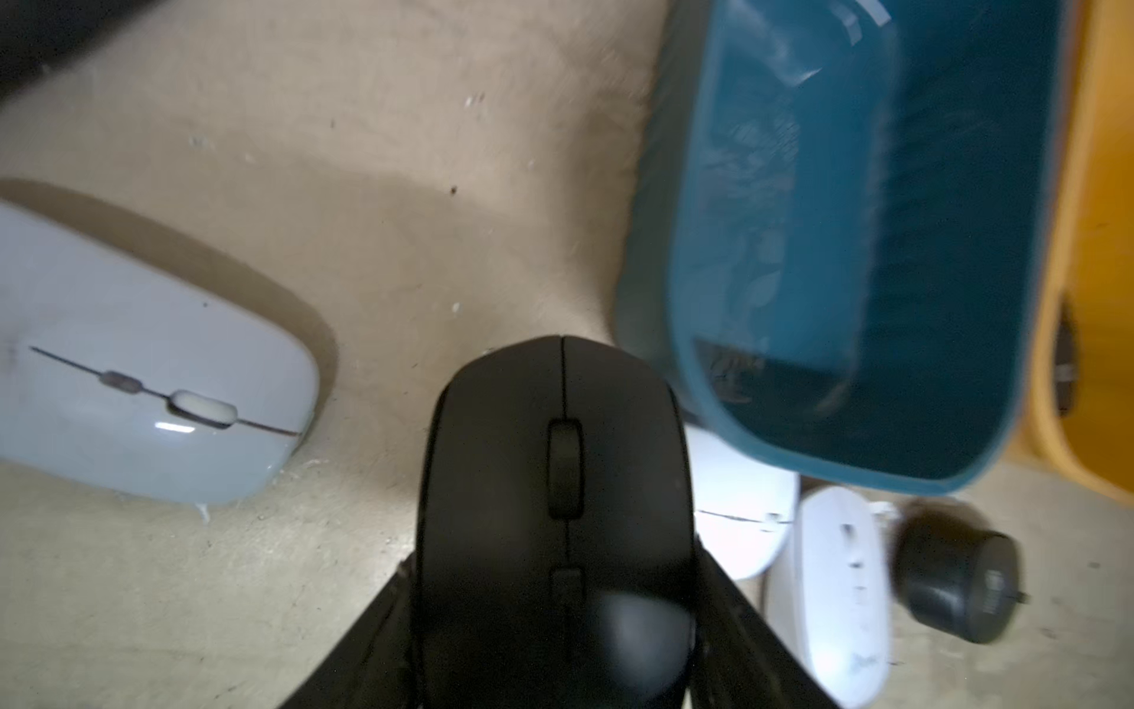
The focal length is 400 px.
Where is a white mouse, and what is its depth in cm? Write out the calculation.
Pixel: (828, 582)
Endpoints: (765, 597), (889, 597)
Span in the image = 889 - 765 = 124 px
True span ~ 5.8 cm
Distance from the camera = focal length * true span / span in the image = 400 * 5.8 / 124 = 18.7 cm
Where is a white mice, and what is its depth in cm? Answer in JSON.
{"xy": [159, 392], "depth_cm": 10.9}
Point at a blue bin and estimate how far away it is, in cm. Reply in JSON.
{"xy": [848, 171], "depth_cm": 21.0}
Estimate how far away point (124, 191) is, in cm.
12.5
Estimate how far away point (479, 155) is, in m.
0.16
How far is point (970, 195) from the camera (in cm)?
17.7
